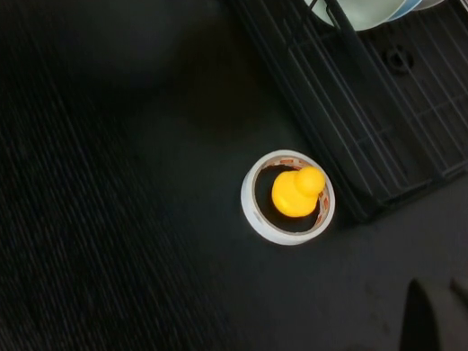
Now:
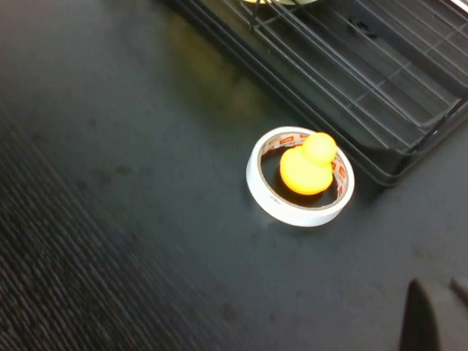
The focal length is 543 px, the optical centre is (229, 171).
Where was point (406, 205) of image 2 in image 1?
[373, 244]
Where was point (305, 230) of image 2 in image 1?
[277, 247]
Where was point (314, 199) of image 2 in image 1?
[294, 221]
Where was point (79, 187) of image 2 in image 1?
[97, 166]
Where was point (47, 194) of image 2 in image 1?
[69, 166]
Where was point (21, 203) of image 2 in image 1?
[46, 170]
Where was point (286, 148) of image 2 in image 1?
[283, 169]
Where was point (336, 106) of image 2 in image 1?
[340, 140]
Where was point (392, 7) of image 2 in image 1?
[428, 46]
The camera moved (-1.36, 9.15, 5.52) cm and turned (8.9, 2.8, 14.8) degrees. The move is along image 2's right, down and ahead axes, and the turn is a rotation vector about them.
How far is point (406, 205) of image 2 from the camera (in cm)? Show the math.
Same point in image 1: (373, 244)
Lens distortion: small
Without the rotation = (373, 244) rotated by (-8.9, -2.8, -14.8) degrees = (374, 293)
Parallax in y = 293 - 205 = 88 px
Pixels from centre = 293 - 171 = 122 px
Depth = (focal length * move down - pixels from centre * move ahead) / parallax = (543 * 9.15 - 122 * 5.52) / 88 = (4968.45 - 673.44) / 88 = 4295.01 / 88 = 48.8 cm
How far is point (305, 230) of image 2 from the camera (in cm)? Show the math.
Same point in image 1: (277, 247)
Lens distortion: small
Without the rotation = (277, 247) rotated by (-8.9, -2.8, -14.8) degrees = (281, 322)
Parallax in y = 322 - 230 = 92 px
Pixels from centre = 322 - 171 = 151 px
Depth = (focal length * move down - pixels from centre * move ahead) / parallax = (543 * 9.15 - 151 * 5.52) / 92 = (4968.45 - 833.52) / 92 = 4134.93 / 92 = 44.9 cm
